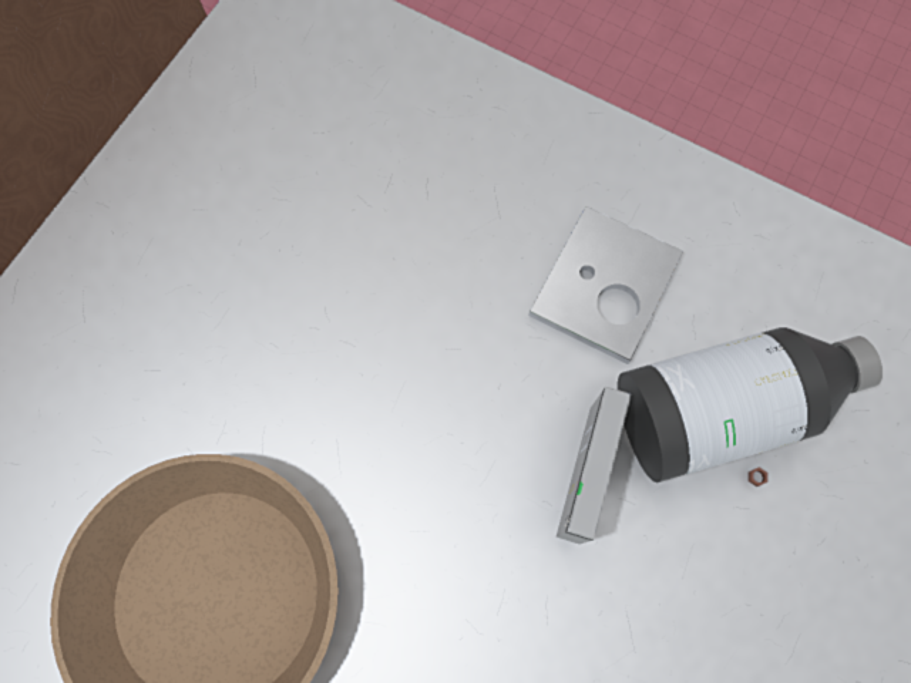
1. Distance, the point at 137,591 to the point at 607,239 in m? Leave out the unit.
0.35
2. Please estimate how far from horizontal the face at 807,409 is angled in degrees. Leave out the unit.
36
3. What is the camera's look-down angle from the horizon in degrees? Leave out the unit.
73
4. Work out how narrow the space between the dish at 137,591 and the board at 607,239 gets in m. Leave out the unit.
0.17
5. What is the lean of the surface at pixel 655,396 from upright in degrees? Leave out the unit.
73
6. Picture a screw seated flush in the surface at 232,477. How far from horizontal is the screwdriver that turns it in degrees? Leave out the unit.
21
